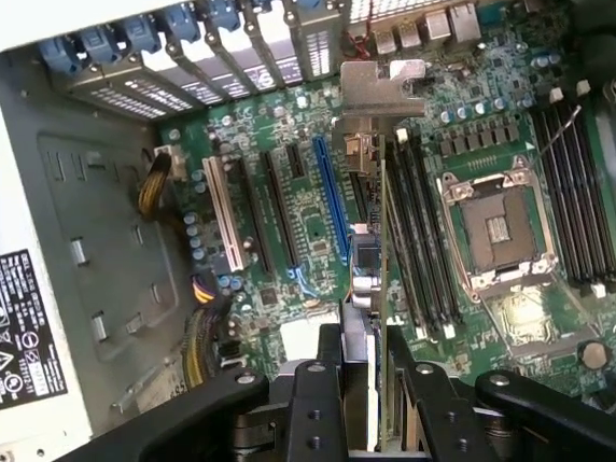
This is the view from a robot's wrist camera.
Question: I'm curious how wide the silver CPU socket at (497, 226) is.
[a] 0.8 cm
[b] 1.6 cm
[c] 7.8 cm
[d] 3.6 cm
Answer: [c]

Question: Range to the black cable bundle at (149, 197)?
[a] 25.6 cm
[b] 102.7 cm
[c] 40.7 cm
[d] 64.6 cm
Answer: [a]

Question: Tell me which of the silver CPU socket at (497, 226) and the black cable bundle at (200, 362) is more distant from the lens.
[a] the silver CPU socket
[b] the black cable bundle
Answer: [a]

